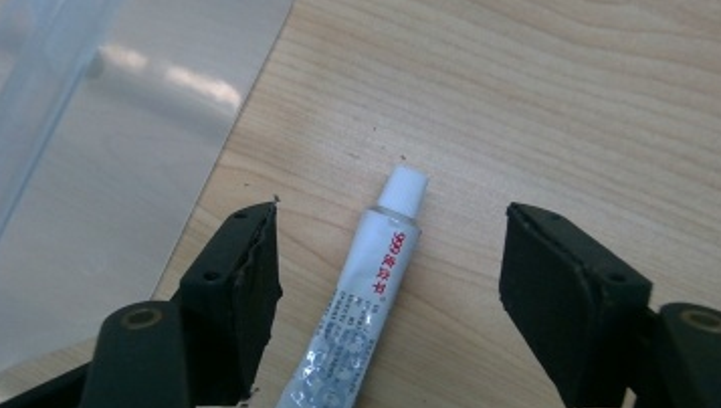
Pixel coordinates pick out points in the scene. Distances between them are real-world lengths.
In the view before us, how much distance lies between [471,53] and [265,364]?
0.145 meters

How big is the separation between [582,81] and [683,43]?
0.137 ft

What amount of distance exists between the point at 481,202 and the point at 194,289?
0.407 feet

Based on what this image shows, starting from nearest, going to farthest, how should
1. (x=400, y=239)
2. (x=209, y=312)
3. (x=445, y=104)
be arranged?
(x=209, y=312)
(x=400, y=239)
(x=445, y=104)

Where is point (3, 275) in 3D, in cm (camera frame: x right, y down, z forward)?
(-14.2, 2.9, 17.0)

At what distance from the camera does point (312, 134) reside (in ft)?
0.570

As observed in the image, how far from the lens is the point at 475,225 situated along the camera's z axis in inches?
6.60

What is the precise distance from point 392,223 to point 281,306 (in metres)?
0.055

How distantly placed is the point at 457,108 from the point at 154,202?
0.125 meters

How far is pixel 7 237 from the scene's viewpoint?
0.564 feet

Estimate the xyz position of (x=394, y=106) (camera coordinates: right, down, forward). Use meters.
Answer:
(0.013, -0.039, 0.173)

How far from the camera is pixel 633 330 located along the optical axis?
0.231 feet

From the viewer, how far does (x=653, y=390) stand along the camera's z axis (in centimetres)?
6.6

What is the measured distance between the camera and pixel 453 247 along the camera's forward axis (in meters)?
0.167

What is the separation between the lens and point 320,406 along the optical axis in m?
0.149

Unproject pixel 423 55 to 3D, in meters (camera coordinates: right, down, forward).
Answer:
(0.025, -0.059, 0.175)

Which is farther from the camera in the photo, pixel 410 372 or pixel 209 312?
pixel 410 372

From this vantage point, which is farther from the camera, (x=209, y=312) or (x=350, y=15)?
(x=350, y=15)

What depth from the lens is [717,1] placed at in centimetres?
17.3

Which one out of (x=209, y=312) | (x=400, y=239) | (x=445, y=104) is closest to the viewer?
(x=209, y=312)

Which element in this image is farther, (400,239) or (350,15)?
(350,15)

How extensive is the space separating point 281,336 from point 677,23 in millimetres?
195

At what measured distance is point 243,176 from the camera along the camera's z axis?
173 millimetres
